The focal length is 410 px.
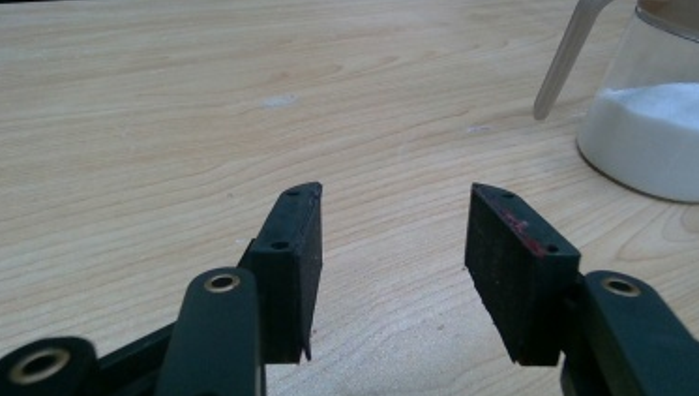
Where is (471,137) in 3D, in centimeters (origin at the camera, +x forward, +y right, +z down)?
(23.8, 7.2, -3.5)

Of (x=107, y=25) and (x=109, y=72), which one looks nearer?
(x=109, y=72)

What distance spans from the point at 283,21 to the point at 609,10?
37.5 centimetres

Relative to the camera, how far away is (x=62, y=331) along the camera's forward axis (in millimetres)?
137

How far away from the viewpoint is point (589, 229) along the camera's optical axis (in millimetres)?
182

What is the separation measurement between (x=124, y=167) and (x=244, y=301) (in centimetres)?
17.4

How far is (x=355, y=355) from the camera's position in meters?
0.134

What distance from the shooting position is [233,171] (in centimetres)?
20.5

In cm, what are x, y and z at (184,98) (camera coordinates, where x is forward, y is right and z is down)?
(26.0, -10.5, -6.4)

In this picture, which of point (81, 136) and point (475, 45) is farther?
point (475, 45)

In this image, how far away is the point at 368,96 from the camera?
272mm

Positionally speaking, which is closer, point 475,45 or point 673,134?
point 673,134

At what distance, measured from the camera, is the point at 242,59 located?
0.309 meters

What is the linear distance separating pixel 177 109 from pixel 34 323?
147 mm

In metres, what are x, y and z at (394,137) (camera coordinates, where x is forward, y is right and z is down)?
(0.235, 0.026, -0.035)

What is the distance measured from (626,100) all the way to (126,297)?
0.234 m

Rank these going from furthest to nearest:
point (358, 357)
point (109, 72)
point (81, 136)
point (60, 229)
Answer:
point (109, 72)
point (81, 136)
point (60, 229)
point (358, 357)

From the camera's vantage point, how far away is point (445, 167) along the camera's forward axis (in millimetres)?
214

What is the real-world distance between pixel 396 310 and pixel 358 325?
1.5 cm

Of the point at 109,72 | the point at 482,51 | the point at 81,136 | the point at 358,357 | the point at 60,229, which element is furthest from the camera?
the point at 482,51

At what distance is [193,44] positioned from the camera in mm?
328

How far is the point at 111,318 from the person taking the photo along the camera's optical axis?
14.1cm

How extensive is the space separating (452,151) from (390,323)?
11.7 cm
